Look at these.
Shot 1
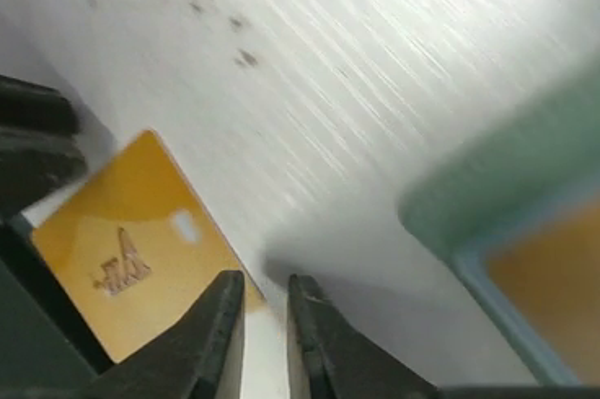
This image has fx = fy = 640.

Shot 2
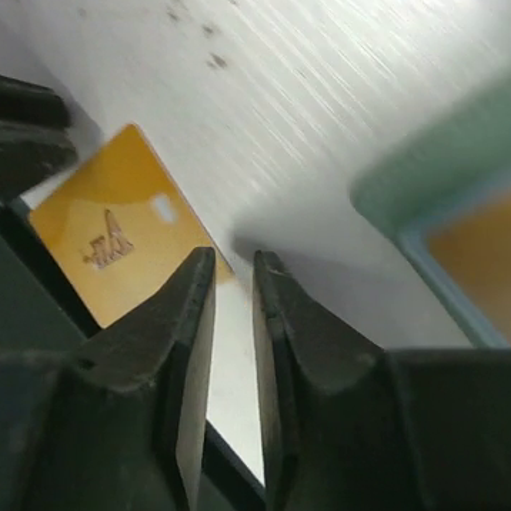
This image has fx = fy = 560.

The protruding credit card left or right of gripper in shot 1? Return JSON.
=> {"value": "left"}
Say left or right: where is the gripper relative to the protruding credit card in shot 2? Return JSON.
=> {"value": "right"}
